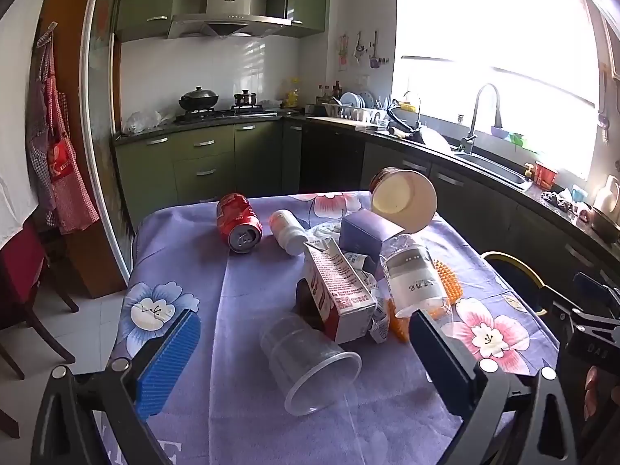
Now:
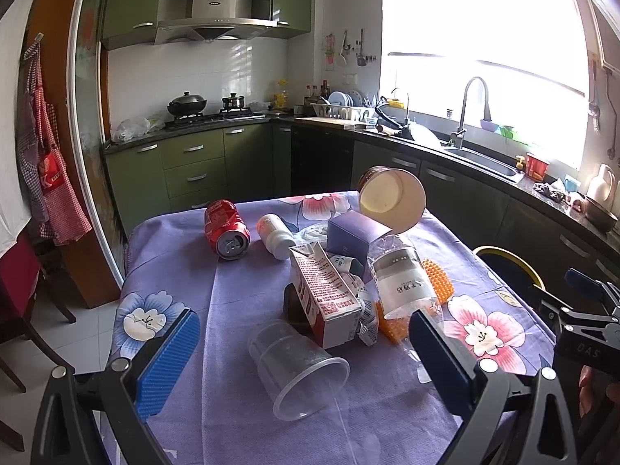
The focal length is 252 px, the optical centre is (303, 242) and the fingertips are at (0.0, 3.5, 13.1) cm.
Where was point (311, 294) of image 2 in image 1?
[326, 289]
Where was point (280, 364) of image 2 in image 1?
[292, 358]
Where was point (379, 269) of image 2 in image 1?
[391, 268]
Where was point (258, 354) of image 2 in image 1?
[269, 347]
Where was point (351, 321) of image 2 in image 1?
[364, 316]
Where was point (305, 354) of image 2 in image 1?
[318, 347]
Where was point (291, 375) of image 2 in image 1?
[304, 368]
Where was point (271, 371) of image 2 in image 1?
[282, 364]
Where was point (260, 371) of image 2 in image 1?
[272, 364]
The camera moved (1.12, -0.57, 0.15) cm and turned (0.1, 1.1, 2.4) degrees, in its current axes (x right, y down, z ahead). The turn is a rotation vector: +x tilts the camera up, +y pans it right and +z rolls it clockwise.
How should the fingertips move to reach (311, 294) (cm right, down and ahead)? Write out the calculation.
Same point in image 1: (326, 289)
Lens distortion: small
With the camera's turn undone = (326, 289) rotated by (-0.1, -1.1, -2.4) degrees = (323, 288)
Parallax in x = 323 - 311 = 12 px
Pixels from centre = 323 - 303 = 20 px
Depth = (focal length * move right - pixels from centre * move ahead) / parallax = (252 * 1.12 - 20 * 0.15) / 12 = (282.24 - 3) / 12 = 279.24 / 12 = 23.3 cm
Right of the camera = (x - centre x) * depth / focal length = (311 - 303) * 23.3 / 252 = 0.7 cm
Down from the camera = (y - centre y) * depth / focal length = (294 - 242) * 23.3 / 252 = 4.8 cm
Offset = (right, down, depth) - fingertips = (0.7, 4.8, 23.3) - (0.0, 3.5, 13.1) = (0.7, 1.3, 10.2) cm
Between the fingers? no
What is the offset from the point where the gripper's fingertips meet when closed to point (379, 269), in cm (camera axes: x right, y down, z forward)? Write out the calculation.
Same point in image 1: (391, 268)
Lens distortion: small
With the camera's turn undone = (391, 268) rotated by (-0.1, -1.1, -2.4) degrees = (387, 265)
Parallax in x = 387 - 379 = 8 px, too small to triangulate
Estimated depth: about 28.2 cm
Right of the camera: about 8.8 cm
Down from the camera: about 3.2 cm
Offset = (right, down, depth) - fingertips = (8.8, 3.2, 28.2) - (0.0, 3.5, 13.1) = (8.8, -0.3, 15.1) cm
Between the fingers? no
